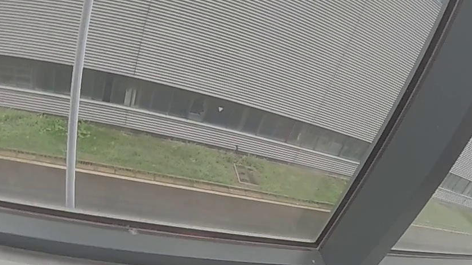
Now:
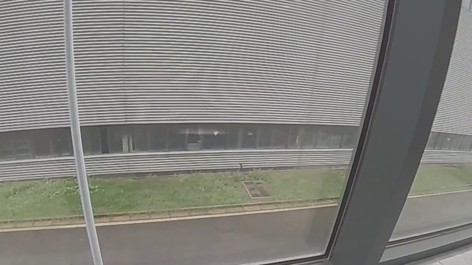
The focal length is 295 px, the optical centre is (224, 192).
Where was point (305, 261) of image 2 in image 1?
[292, 245]
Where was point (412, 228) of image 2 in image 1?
[412, 243]
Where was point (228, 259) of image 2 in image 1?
[204, 218]
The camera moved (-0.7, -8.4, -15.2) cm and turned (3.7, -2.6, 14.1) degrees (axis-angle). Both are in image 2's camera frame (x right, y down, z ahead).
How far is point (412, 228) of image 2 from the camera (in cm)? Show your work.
Same point in image 1: (412, 243)
Lens distortion: too large to triangulate
Depth ≈ 107.1 cm
